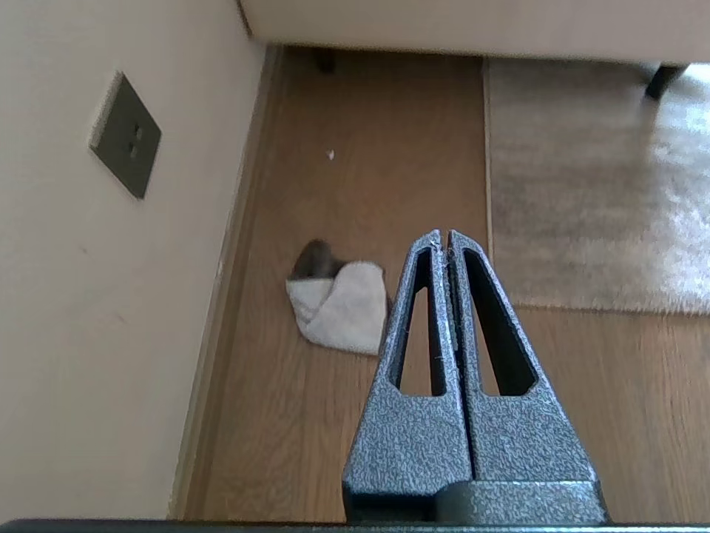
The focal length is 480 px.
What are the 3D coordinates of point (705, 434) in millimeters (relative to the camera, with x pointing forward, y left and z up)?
(659, -518, -250)

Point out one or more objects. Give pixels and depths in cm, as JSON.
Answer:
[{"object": "cloth", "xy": [339, 307], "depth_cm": 74.8}]

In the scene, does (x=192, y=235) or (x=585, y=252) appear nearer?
(x=192, y=235)

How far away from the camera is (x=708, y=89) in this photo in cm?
90.7

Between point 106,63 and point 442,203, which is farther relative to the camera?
point 442,203

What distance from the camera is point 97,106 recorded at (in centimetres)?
43.0

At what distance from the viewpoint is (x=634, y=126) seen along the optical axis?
2.880ft

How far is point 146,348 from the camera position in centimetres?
53.6

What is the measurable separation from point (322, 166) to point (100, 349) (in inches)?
21.02

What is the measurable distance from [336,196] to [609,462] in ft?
1.982

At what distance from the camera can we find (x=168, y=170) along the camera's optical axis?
56.1 cm

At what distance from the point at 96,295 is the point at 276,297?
362mm

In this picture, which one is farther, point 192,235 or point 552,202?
point 552,202

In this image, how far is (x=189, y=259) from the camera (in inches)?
24.81

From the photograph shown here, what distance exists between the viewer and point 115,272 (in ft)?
1.537

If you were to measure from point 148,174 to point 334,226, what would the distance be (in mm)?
372

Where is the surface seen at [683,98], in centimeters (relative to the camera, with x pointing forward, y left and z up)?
(90.0, -65.1, 33.6)

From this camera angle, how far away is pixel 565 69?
0.940 metres
